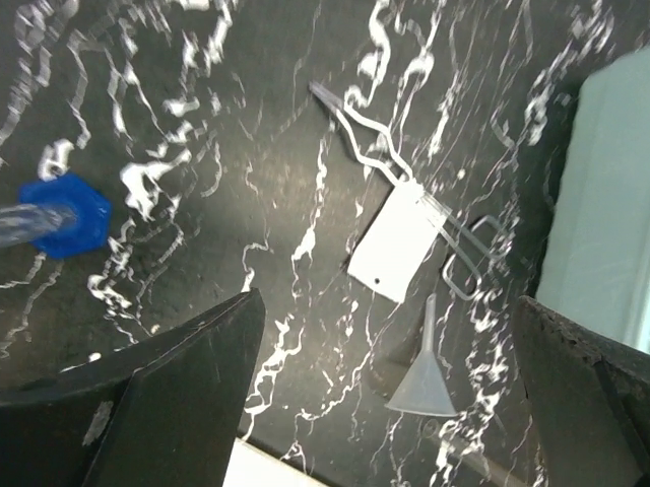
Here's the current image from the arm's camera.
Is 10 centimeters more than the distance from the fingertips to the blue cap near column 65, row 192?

no

